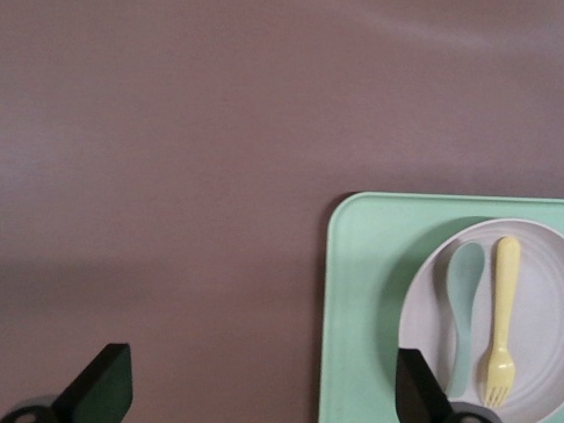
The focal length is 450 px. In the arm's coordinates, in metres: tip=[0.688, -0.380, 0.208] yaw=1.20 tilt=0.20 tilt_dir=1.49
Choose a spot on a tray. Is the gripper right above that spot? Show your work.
Tray: at (383, 235)
Spot straight below the gripper: (233, 271)
Error right in the picture ≈ 0.130 m
Error up in the picture ≈ 0.025 m
Picture right, in the arm's axes = (cos(yaw), sin(yaw)) = (cos(1.20), sin(1.20)) = (0.362, 0.932)
Picture up, in the arm's axes = (-sin(yaw), cos(yaw)) = (-0.932, 0.362)
Move = error right × picture right + error up × picture up = 0.130 × (0.362, 0.932) + 0.025 × (-0.932, 0.362) = (0.024, 0.130) m
Goal = tip + move = (0.688, -0.380) + (0.024, 0.130) = (0.712, -0.250) m
Length of the move = √(0.024² + 0.130²) = 0.132 m
Lined up (within 0.02 m)? 0.132 ≥ 0.02, so no
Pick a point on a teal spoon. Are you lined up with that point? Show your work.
Teal spoon: at (465, 267)
Spot straight below the gripper: (233, 271)
Error right in the picture ≈ 0.202 m
Error up in the picture ≈ -0.005 m
Picture right, in the arm's axes = (cos(yaw), sin(yaw)) = (cos(1.20), sin(1.20)) = (0.362, 0.932)
Picture up, in the arm's axes = (-sin(yaw), cos(yaw)) = (-0.932, 0.362)
Move = error right × picture right + error up × picture up = 0.202 × (0.362, 0.932) + (-0.005) × (-0.932, 0.362) = (0.078, 0.186) m
Goal = tip + move = (0.688, -0.380) + (0.078, 0.186) = (0.766, -0.194) m
Length of the move = √(0.078² + 0.186²) = 0.202 m
Lined up (within 0.02 m)? 0.202 ≥ 0.02, so no
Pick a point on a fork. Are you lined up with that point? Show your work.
Fork: at (501, 368)
Spot straight below the gripper: (233, 271)
Error right in the picture ≈ 0.237 m
Error up in the picture ≈ -0.100 m
Picture right, in the arm's axes = (cos(yaw), sin(yaw)) = (cos(1.20), sin(1.20)) = (0.362, 0.932)
Picture up, in the arm's axes = (-sin(yaw), cos(yaw)) = (-0.932, 0.362)
Move = error right × picture right + error up × picture up = 0.237 × (0.362, 0.932) + (-0.100) × (-0.932, 0.362) = (0.179, 0.185) m
Goal = tip + move = (0.688, -0.380) + (0.179, 0.185) = (0.867, -0.195) m
Length of the move = √(0.179² + 0.185²) = 0.257 m
Lined up (within 0.02 m)? 0.257 ≥ 0.02, so no
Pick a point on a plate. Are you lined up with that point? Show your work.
Plate: at (556, 318)
Spot straight below the gripper: (233, 271)
Error right in the picture ≈ 0.301 m
Error up in the picture ≈ -0.061 m
Picture right, in the arm's axes = (cos(yaw), sin(yaw)) = (cos(1.20), sin(1.20)) = (0.362, 0.932)
Picture up, in the arm's axes = (-sin(yaw), cos(yaw)) = (-0.932, 0.362)
Move = error right × picture right + error up × picture up = 0.301 × (0.362, 0.932) + (-0.061) × (-0.932, 0.362) = (0.166, 0.258) m
Goal = tip + move = (0.688, -0.380) + (0.166, 0.258) = (0.854, -0.122) m
Length of the move = √(0.166² + 0.258²) = 0.307 m
Lined up (within 0.02 m)? 0.307 ≥ 0.02, so no
